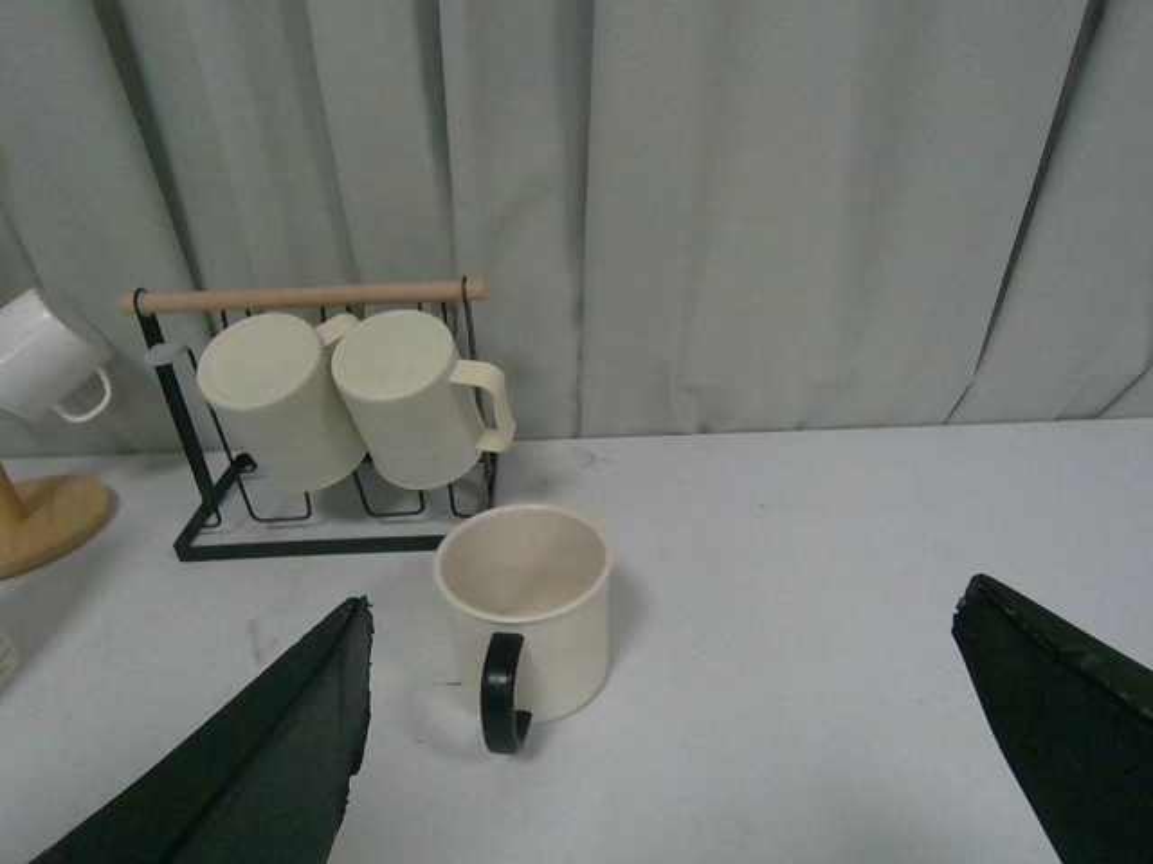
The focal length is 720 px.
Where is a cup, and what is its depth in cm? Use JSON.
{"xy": [523, 567], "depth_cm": 44.0}
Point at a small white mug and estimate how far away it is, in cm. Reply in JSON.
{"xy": [402, 377], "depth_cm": 41.8}
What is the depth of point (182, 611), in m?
0.471
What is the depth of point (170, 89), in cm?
46.9
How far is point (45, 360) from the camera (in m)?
0.484
